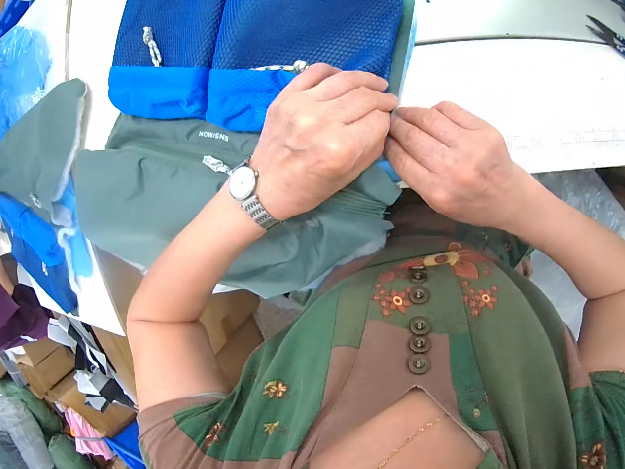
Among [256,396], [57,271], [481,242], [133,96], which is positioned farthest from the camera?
[57,271]

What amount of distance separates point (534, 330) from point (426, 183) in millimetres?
136

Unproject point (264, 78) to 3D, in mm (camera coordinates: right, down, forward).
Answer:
(-38, -123, 216)

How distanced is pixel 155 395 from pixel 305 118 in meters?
0.232

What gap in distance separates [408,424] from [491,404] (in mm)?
55

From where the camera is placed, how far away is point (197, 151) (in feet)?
0.908

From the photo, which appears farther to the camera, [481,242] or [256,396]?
[481,242]

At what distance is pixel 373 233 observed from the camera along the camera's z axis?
0.264 metres

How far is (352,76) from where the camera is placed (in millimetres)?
175

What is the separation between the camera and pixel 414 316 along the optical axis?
20.8cm

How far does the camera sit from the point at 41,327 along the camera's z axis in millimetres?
742

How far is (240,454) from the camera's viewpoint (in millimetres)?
161

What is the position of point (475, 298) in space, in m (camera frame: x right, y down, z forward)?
(0.118, 0.047, 0.196)

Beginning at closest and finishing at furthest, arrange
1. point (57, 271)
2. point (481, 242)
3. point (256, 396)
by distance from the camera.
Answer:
1. point (256, 396)
2. point (481, 242)
3. point (57, 271)

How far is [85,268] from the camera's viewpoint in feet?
1.336

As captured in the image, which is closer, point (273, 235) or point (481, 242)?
point (273, 235)

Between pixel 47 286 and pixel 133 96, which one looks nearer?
pixel 133 96

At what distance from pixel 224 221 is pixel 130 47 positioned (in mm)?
225

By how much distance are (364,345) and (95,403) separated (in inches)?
39.73

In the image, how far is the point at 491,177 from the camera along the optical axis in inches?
7.10

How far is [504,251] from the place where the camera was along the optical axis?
359 millimetres

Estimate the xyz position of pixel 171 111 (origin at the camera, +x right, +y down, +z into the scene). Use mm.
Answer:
(-133, -114, 248)

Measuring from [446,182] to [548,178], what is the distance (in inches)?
18.90
